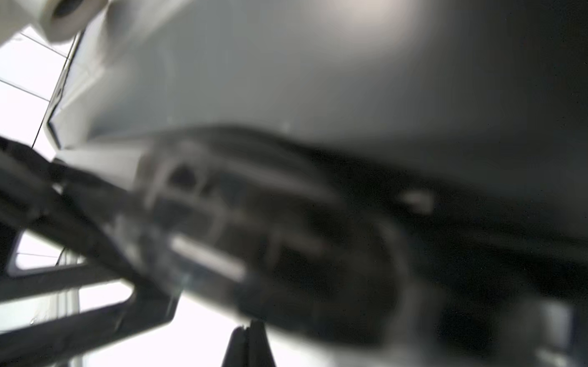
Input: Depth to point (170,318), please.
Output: 0.090 meters.
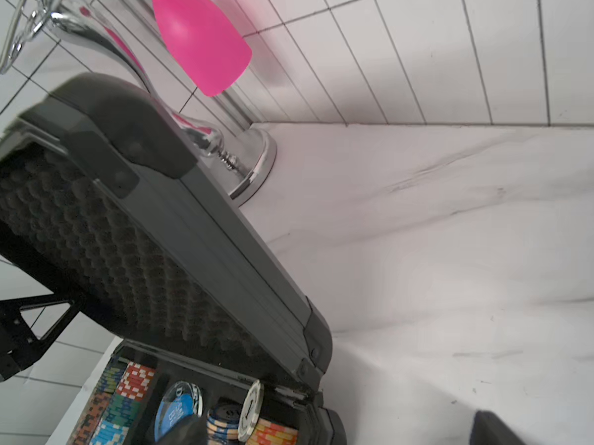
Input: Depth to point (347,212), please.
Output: 0.387 meters.
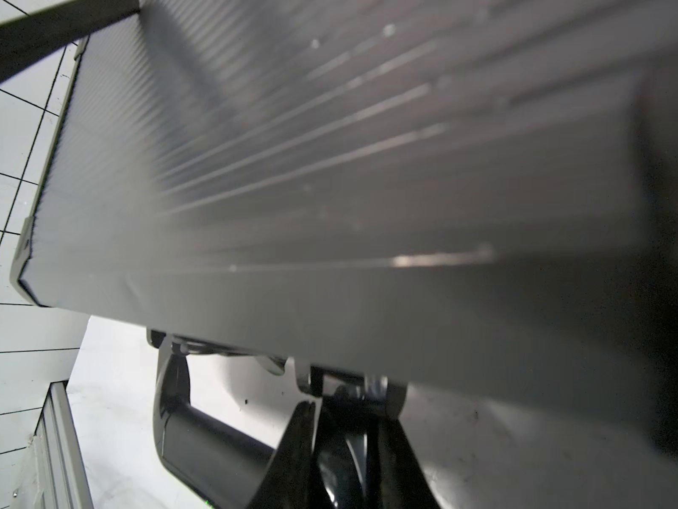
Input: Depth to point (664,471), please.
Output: 0.074 meters.
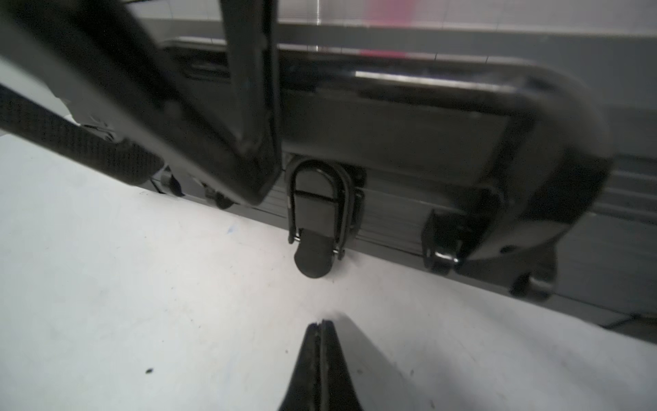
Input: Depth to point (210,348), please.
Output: 0.103 meters.
